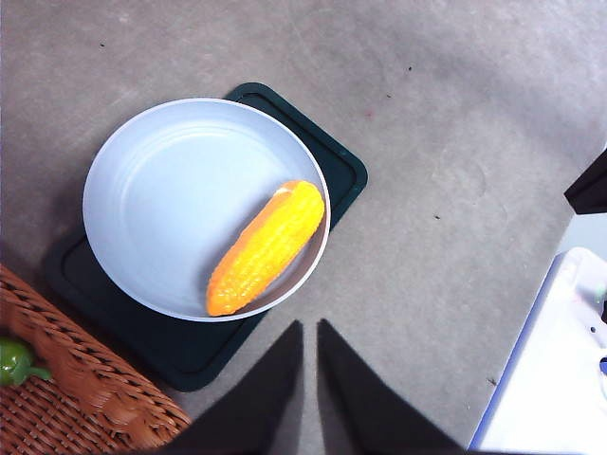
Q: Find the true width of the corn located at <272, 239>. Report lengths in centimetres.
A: Around 4.6 centimetres across.
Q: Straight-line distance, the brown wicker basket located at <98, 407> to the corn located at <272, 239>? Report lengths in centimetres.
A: Roughly 16.8 centimetres in a straight line.
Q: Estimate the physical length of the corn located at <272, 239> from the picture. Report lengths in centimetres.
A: Around 13.6 centimetres long.
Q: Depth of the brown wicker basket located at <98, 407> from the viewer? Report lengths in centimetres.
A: Estimated at 29.4 centimetres.
